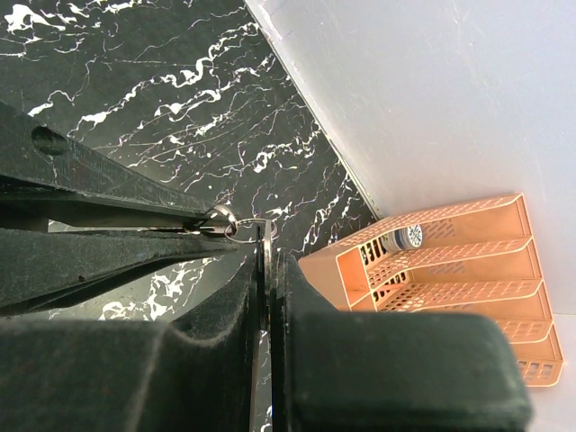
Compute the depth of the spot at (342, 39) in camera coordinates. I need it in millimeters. approx. 608 mm
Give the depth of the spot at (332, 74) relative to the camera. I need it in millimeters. approx. 657 mm
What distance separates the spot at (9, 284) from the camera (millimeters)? approx. 83 mm
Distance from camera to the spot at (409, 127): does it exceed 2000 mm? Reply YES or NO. NO
